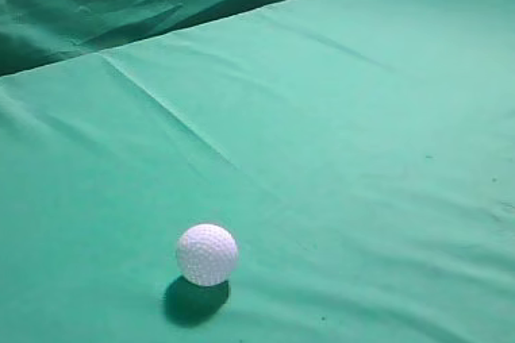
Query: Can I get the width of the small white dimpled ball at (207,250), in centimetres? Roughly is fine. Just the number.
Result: 4
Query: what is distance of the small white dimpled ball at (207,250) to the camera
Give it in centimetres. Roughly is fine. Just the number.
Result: 41
